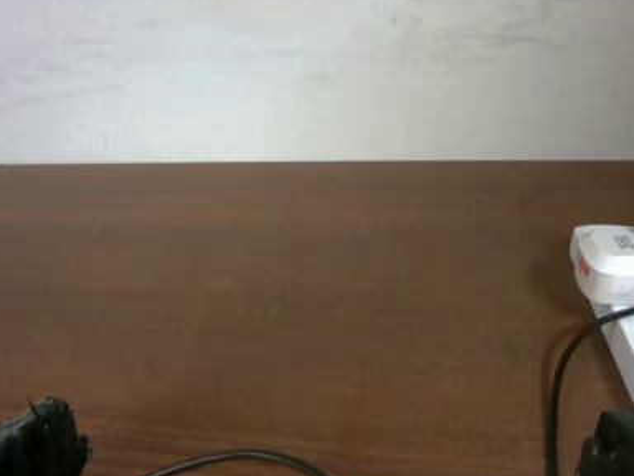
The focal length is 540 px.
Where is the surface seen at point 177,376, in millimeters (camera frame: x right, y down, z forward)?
(-90, 89, 351)

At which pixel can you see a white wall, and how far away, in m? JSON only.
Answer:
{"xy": [309, 38], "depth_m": 0.563}

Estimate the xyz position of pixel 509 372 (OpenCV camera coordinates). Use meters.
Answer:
(0.120, 0.084, 0.329)

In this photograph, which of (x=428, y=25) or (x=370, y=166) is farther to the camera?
(x=370, y=166)

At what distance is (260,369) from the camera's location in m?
0.349

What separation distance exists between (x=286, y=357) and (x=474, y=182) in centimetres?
31.1

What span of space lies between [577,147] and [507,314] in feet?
0.988

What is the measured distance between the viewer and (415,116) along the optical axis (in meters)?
0.591

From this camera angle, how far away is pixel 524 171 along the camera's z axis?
0.579m

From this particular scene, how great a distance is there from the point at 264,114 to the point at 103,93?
0.625ft

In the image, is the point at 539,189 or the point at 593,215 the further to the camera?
the point at 539,189

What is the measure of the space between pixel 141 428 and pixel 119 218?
0.925ft

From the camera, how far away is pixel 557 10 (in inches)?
20.34

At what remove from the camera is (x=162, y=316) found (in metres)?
0.405

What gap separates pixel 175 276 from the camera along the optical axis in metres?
0.450

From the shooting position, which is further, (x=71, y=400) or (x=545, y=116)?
(x=545, y=116)

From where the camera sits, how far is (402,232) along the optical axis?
0.486 m

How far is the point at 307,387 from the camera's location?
1.093 ft
